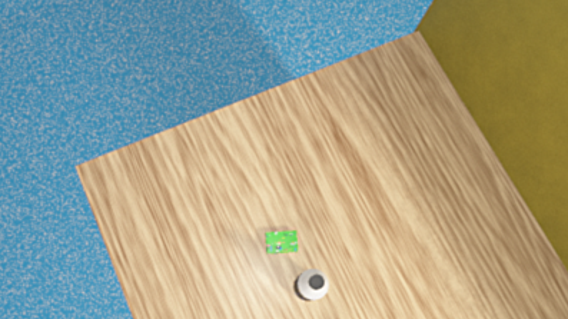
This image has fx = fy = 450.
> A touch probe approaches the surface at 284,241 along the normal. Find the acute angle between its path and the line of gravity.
0 deg.
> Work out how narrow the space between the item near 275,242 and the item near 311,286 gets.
4.9 centimetres.
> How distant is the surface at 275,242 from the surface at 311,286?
16.6 centimetres.
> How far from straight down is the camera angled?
21 deg.
